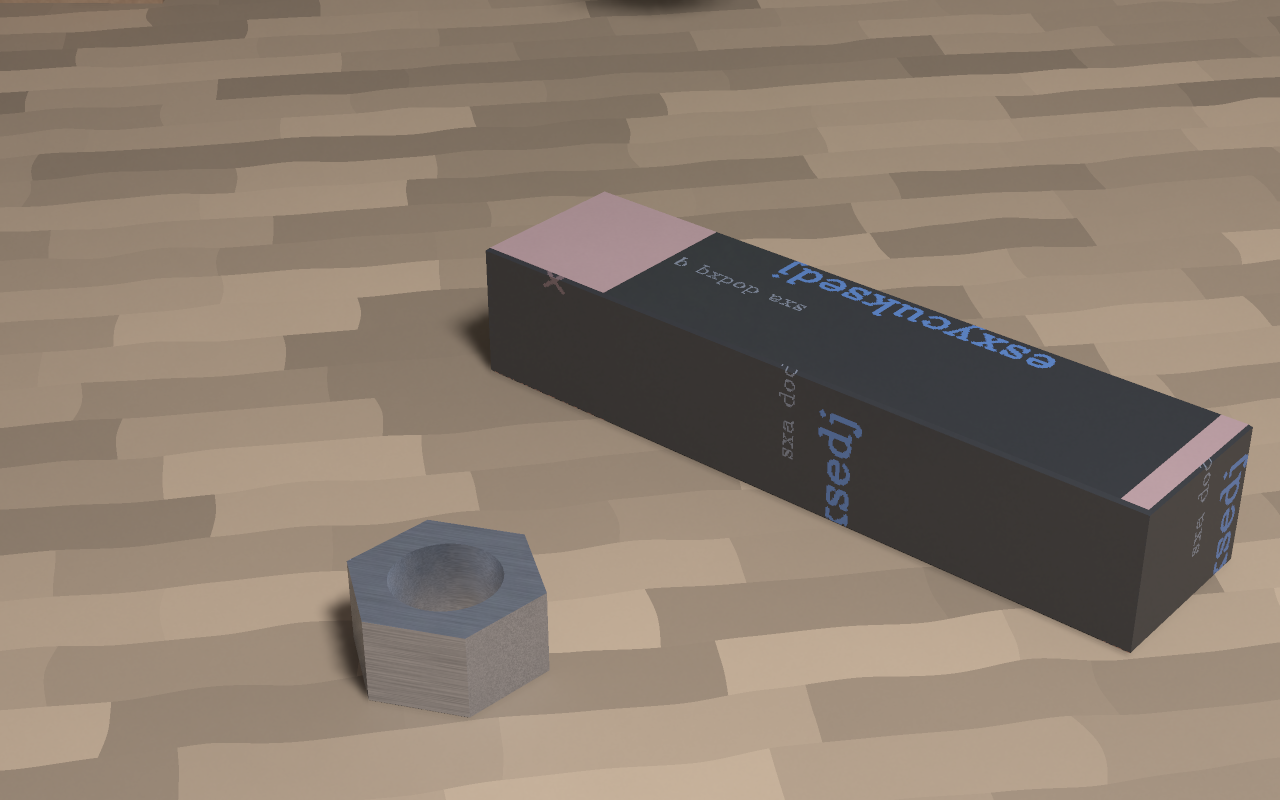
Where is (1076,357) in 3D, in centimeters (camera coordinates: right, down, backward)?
(11.6, -1.1, -56.1)

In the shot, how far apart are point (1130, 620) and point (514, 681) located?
131 millimetres

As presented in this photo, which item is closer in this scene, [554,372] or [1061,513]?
[1061,513]

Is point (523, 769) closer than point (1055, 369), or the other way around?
point (523, 769)

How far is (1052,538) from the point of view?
45.0 centimetres

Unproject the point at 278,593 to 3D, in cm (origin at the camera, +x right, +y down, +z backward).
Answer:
(-8.1, 4.3, -47.0)

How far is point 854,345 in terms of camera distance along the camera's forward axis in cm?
49.2

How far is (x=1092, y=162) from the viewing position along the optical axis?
2.197 feet

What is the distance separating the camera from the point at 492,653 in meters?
0.43

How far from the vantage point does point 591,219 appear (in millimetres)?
551

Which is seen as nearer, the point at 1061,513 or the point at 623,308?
the point at 1061,513

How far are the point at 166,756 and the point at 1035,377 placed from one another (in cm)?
20.8

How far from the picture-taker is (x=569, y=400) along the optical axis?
1.767 feet

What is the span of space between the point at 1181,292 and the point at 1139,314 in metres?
0.02

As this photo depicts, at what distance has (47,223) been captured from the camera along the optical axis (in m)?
0.64

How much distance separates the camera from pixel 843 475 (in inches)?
19.07
